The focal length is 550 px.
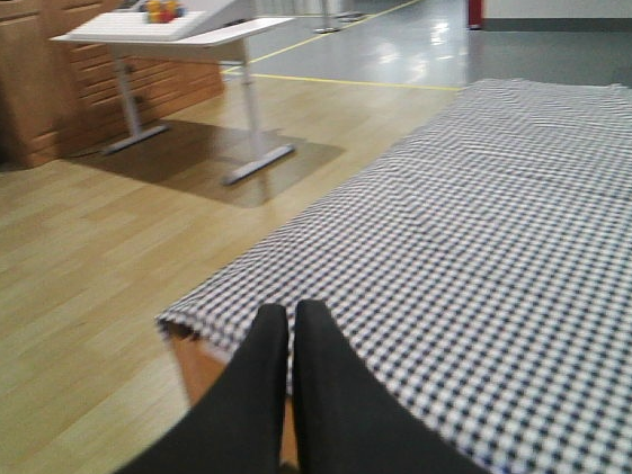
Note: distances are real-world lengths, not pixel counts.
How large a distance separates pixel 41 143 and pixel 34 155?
0.080 metres

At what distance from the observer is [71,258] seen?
7.120 ft

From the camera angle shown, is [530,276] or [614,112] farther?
[614,112]

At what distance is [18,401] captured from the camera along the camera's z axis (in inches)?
59.22

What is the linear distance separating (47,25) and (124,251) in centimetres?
163.9

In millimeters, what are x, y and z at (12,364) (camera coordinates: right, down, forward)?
(-887, 372, 1637)

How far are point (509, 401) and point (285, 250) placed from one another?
0.495 metres

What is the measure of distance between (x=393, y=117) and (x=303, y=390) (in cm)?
333.1

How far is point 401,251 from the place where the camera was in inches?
39.11

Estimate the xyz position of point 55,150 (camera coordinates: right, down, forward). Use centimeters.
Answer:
(-152.6, -50.8, 320.3)

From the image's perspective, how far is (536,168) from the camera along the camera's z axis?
123.9 cm

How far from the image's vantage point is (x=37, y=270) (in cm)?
210.3

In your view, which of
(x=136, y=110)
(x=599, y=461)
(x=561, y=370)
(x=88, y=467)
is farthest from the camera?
(x=136, y=110)

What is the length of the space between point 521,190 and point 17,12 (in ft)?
9.205

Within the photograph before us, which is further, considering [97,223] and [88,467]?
[97,223]

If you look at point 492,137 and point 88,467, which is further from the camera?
point 492,137

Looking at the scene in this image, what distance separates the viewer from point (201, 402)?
0.266ft

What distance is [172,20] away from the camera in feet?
8.493

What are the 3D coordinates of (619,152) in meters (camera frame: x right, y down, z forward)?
(0.672, -0.190, 1.272)

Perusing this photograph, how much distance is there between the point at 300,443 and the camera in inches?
4.09

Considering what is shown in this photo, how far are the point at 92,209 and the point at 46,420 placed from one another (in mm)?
1310

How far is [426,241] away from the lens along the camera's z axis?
1015mm

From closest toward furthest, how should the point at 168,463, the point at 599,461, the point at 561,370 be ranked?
the point at 168,463 → the point at 599,461 → the point at 561,370
